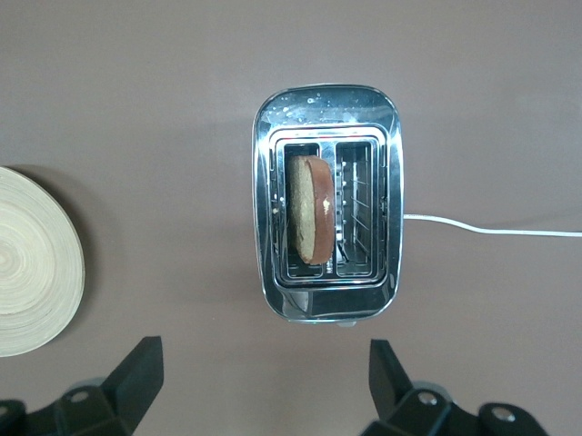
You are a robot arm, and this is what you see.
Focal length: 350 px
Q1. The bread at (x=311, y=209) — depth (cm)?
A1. 32.1 centimetres

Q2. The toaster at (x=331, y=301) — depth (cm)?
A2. 37.5 centimetres

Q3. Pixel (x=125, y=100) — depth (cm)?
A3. 52.3 centimetres

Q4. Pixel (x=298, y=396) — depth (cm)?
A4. 59.5 centimetres

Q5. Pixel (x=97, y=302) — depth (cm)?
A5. 57.4 centimetres

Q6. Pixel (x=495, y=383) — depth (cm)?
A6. 59.0 centimetres

